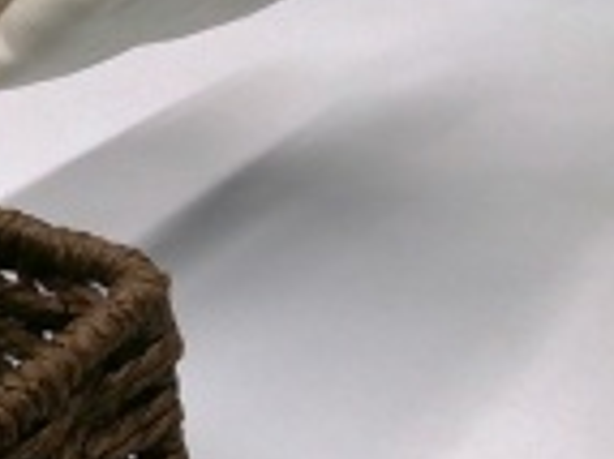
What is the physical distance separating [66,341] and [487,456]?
174mm

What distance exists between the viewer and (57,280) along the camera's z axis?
0.161 meters

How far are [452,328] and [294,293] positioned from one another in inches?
2.33

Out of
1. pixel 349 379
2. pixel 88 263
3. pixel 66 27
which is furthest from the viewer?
pixel 349 379

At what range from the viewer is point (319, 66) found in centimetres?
55.2

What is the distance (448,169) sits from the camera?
17.13 inches

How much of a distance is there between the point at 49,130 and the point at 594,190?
0.882ft

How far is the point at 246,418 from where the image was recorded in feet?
0.958

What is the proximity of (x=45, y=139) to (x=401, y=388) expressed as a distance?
0.861 ft

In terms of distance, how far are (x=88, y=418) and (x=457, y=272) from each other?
23.9 cm

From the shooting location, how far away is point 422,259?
0.369 m

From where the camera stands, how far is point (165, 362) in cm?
15.1

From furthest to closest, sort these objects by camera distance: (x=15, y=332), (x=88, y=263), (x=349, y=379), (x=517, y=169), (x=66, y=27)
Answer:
(x=517, y=169)
(x=349, y=379)
(x=66, y=27)
(x=15, y=332)
(x=88, y=263)

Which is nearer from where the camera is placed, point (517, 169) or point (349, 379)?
point (349, 379)

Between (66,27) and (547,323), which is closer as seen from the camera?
(66,27)

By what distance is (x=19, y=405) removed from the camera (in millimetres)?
126

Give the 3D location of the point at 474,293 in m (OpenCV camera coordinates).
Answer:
(0.059, 0.024, 0.350)

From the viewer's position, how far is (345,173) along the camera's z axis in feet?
1.421

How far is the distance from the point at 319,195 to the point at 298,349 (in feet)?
0.365

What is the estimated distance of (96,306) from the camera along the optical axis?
0.469ft

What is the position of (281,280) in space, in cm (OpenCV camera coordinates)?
(-1.1, 2.0, 36.0)

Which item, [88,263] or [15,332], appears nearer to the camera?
[88,263]

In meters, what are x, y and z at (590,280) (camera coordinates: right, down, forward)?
(0.100, 0.019, 0.356)
